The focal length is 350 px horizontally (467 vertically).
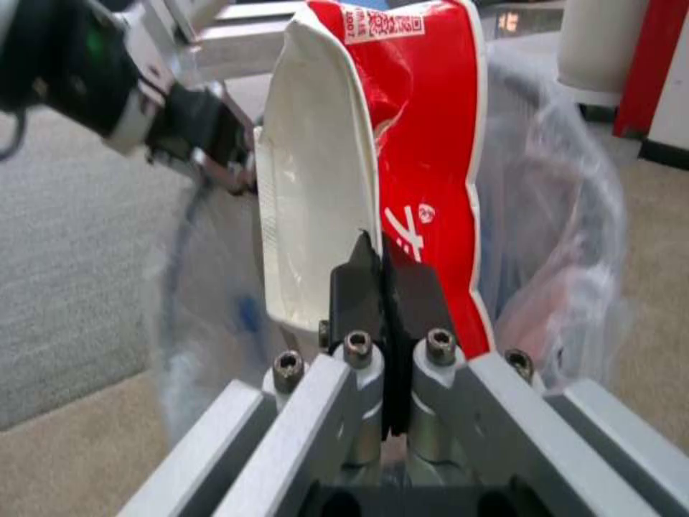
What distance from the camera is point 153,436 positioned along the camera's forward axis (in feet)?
1.66

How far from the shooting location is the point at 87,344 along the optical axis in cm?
61.3

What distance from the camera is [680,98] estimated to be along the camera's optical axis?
100.8 cm

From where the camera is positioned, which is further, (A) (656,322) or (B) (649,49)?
(B) (649,49)

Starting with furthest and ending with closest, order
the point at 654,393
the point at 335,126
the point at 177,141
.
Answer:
the point at 654,393 → the point at 177,141 → the point at 335,126

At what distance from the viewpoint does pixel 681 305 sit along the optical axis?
0.60 meters

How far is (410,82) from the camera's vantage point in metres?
0.15

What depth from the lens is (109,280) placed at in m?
0.74

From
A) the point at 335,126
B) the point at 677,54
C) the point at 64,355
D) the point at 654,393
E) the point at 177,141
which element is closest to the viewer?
the point at 335,126

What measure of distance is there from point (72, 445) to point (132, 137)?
19.76 inches

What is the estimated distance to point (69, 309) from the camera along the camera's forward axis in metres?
0.67

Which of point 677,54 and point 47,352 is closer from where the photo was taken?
point 47,352

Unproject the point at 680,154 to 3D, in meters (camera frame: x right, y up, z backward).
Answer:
(0.979, 0.231, -0.984)

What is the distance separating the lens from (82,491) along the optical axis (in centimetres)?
45.6

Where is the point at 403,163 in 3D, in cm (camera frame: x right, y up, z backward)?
(2.7, 3.2, -15.3)

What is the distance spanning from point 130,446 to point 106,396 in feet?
0.34

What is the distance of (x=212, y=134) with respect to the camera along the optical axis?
179 mm

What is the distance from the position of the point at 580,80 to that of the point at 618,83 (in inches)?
5.05

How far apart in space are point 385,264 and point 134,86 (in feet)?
0.43

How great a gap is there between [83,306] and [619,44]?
5.944 feet

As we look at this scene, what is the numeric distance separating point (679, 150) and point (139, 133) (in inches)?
54.15

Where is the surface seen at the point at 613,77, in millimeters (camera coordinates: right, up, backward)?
(1072, 539, -1342)

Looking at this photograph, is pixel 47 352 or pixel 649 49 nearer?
pixel 47 352
